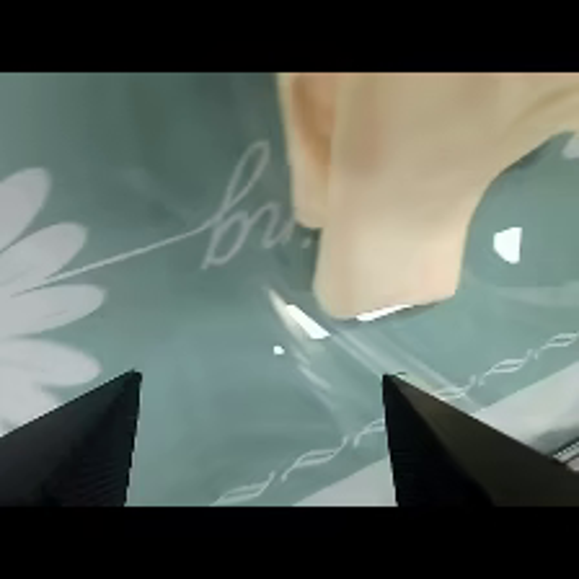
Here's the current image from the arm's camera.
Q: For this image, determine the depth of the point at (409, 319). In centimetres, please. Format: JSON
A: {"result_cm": 26.5}
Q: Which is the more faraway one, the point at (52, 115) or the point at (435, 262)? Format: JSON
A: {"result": "point at (435, 262)"}
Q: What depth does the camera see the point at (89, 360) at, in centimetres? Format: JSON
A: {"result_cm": 20.4}
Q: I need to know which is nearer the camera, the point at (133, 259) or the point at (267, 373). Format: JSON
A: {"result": "point at (133, 259)"}
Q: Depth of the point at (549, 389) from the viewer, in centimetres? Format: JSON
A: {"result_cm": 33.3}
